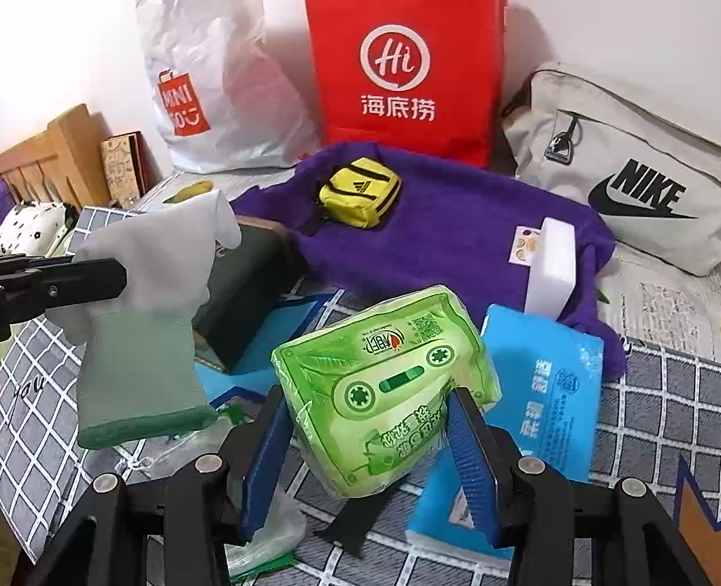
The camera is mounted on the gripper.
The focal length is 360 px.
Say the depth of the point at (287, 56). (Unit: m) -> 0.494 metres
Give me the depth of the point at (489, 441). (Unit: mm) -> 83 millimetres
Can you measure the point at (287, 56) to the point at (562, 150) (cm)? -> 44.2 centimetres
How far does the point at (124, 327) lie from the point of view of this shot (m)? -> 0.145 metres
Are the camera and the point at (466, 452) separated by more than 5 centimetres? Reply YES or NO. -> YES
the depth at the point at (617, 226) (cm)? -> 33.4 centimetres
